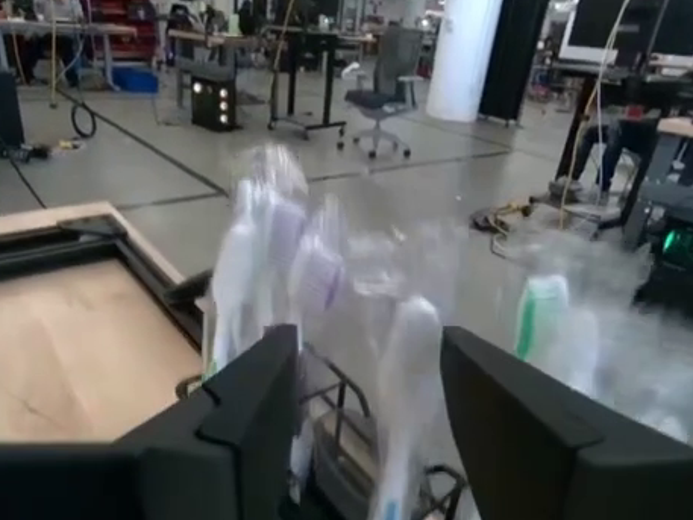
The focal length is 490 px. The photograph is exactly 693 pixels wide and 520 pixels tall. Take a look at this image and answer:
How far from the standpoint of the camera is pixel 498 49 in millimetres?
5892

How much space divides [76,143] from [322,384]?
169.65 inches

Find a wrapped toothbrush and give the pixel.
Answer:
(408, 375)

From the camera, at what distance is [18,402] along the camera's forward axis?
330 mm

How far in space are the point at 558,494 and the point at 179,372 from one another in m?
0.359

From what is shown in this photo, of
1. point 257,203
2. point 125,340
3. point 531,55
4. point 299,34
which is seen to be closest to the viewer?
point 257,203

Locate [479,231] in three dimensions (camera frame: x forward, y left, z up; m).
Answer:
(3.047, -0.809, 0.176)

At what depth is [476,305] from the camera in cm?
226.5

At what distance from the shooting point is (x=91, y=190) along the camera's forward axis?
3.018 metres

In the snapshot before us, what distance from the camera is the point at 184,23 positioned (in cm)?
548.7

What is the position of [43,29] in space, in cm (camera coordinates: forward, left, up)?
(503.1, 321.6, 244.5)

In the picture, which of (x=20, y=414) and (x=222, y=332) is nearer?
(x=222, y=332)

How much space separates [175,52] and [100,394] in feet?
19.819

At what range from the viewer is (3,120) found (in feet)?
10.857

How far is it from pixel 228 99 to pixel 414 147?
6.103ft

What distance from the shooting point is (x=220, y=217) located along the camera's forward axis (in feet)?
9.355

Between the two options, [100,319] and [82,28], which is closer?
[100,319]

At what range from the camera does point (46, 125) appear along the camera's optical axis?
4.128 metres
